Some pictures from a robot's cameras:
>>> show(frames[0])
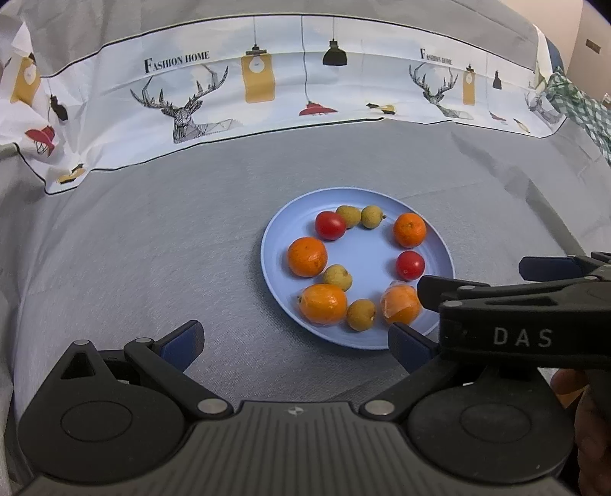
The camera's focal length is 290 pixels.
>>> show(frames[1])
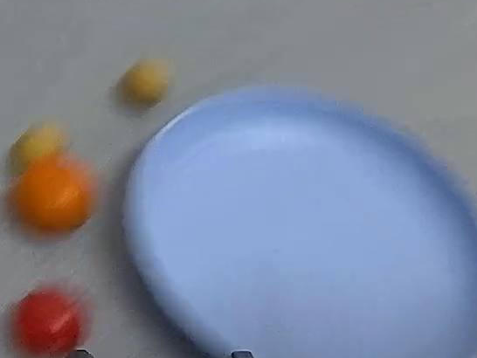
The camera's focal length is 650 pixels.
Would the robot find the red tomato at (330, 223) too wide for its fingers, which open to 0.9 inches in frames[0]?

yes

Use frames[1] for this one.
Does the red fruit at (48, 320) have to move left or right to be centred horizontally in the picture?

right

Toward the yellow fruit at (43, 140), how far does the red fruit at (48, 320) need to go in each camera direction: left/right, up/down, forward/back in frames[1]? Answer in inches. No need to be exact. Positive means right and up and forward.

(-1, 3, 3)

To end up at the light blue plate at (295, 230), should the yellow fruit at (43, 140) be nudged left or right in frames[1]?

right

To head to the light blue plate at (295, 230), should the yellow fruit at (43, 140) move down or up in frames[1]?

down

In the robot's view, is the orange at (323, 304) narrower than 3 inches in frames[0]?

yes

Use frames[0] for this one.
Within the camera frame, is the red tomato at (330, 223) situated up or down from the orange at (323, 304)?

up

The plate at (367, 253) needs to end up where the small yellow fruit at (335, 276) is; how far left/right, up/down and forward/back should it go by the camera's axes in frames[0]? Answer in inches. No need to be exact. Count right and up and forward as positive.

(-2, -1, -2)

